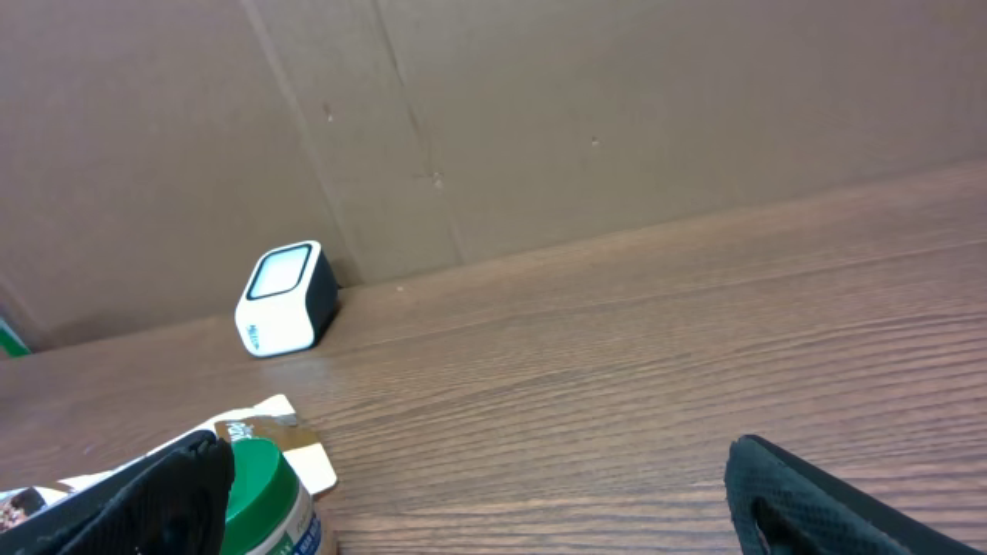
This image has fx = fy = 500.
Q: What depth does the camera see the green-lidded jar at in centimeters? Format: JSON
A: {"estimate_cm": 25.4}
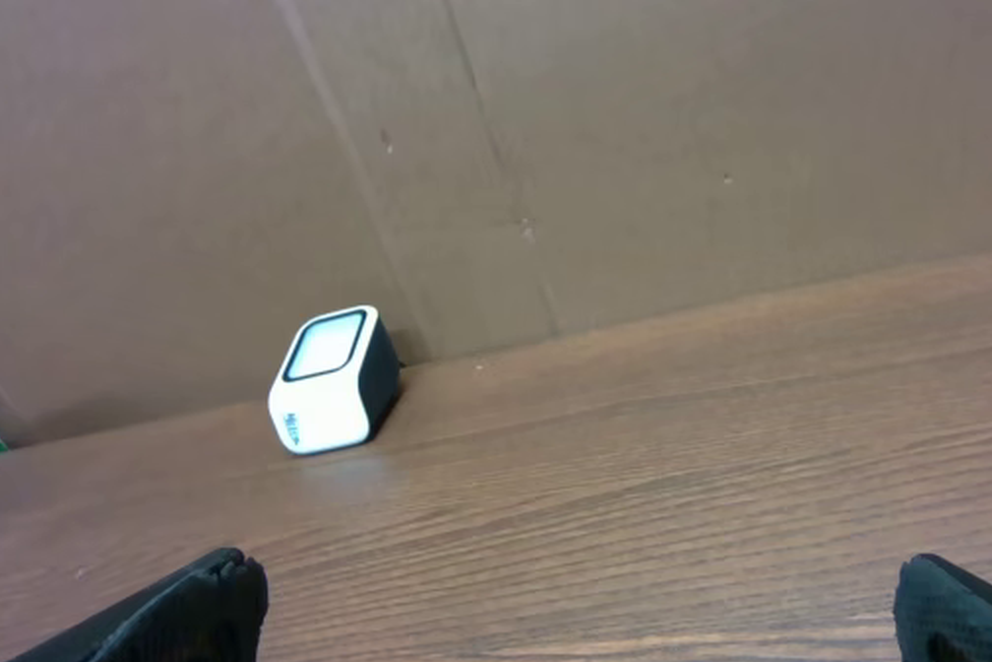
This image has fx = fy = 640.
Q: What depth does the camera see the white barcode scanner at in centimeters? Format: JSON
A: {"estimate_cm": 54.7}
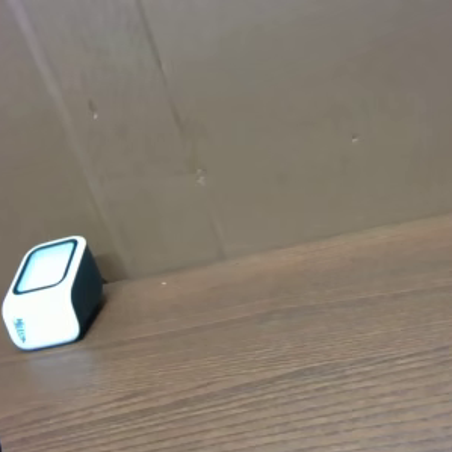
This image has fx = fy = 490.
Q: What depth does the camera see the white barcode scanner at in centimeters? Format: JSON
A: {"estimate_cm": 54.7}
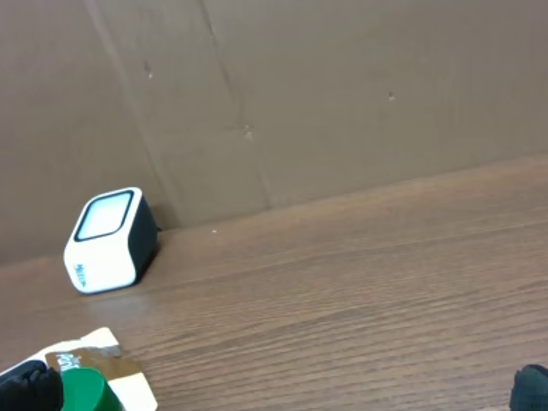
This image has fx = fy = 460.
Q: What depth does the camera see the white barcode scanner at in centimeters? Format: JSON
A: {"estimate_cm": 55.2}
